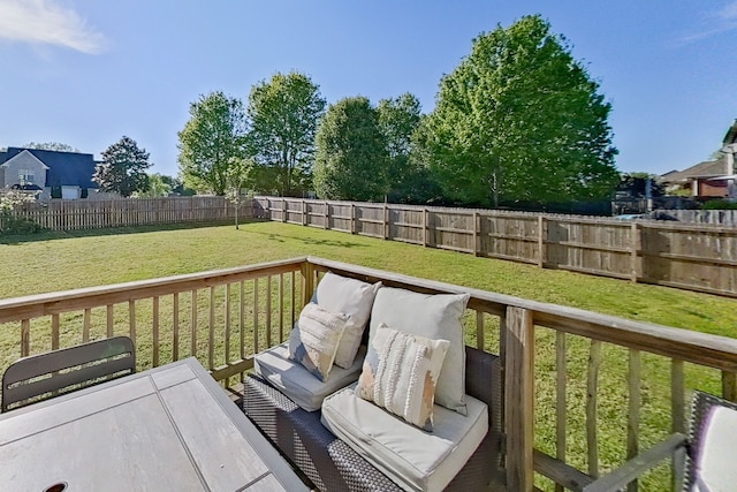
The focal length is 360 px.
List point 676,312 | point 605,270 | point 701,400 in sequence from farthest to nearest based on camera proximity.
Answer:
point 605,270 > point 676,312 > point 701,400

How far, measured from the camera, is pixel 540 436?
2.29 m

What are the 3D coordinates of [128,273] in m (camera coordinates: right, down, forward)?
(-4.13, 0.48, 6.15)

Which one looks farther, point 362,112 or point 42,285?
point 362,112

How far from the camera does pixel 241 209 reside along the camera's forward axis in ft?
57.5

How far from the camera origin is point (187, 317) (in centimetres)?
434

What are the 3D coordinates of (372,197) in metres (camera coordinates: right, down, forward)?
(0.20, -2.37, 17.52)

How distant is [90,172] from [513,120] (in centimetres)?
2862

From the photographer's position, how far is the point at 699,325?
14.1 feet

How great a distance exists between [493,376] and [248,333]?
2796 mm

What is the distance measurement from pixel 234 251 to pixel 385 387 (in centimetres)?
747

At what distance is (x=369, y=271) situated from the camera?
2451mm

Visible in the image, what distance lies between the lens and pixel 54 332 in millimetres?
1802

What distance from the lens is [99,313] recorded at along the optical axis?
168 inches

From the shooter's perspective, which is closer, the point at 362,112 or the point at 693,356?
the point at 693,356

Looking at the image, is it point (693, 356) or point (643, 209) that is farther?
point (643, 209)

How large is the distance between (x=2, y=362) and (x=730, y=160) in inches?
832

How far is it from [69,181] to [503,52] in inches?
1131

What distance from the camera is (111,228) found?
1309cm

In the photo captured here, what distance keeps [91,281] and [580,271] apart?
865 cm

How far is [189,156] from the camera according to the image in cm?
2194

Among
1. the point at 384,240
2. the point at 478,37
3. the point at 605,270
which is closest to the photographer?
the point at 605,270

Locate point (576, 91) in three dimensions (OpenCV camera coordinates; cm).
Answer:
(862, -640, 1483)
